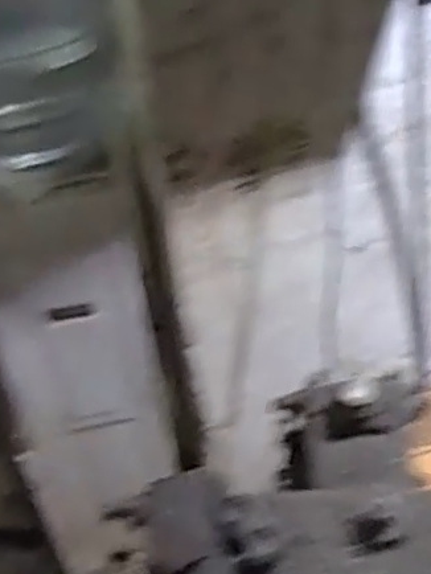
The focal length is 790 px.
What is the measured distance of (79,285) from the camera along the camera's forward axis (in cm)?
119.1

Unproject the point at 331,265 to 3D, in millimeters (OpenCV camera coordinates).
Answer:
(164, -30, 1108)

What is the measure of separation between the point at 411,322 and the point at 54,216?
652mm

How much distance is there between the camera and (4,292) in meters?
1.163

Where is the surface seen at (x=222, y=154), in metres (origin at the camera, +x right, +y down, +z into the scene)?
(0.011, -0.181, 1.092)

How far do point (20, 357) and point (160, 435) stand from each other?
11.00 inches

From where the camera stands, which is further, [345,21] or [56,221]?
[56,221]

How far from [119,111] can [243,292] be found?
12.76 inches

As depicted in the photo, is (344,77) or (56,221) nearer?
(344,77)

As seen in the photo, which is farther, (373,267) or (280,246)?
(373,267)

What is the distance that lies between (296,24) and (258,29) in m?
0.050

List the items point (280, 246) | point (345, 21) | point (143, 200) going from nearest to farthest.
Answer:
point (345, 21), point (280, 246), point (143, 200)

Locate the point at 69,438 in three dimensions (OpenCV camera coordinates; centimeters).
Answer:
(-25.2, 26.3, 136.0)

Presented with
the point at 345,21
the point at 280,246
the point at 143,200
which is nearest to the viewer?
the point at 345,21

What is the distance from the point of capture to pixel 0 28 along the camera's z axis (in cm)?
110.2

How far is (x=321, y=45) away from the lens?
102.2 cm

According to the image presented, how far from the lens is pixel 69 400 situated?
132.8cm

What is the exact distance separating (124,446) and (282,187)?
55.1 centimetres

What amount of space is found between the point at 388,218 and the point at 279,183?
21.9 centimetres

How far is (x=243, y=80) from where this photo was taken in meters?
1.028

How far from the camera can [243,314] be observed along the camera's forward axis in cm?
123.7

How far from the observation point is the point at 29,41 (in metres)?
1.120

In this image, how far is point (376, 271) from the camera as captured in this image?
129.7 centimetres
